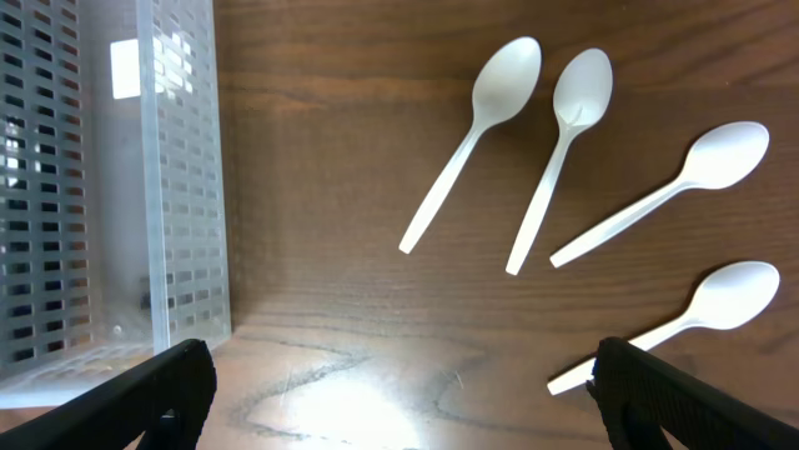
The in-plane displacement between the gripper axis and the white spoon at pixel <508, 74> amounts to 0.075 metres to the right and 0.049 metres up.
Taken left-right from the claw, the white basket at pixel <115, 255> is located 0.211 metres to the left.
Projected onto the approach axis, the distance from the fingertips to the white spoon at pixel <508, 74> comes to 0.221 metres.
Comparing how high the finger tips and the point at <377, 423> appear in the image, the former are higher.
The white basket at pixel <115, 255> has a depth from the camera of 0.301 metres.
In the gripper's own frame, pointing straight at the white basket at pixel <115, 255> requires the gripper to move down.
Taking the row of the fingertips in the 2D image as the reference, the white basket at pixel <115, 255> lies above it.
